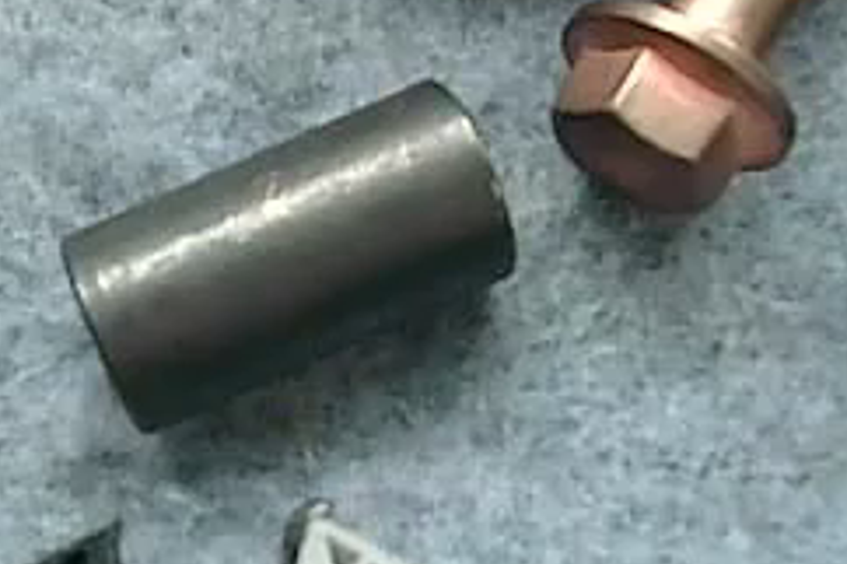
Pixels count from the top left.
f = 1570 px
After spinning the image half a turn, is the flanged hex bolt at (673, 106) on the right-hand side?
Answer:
no
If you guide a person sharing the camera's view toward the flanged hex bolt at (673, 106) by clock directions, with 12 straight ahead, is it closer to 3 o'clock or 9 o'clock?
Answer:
3 o'clock
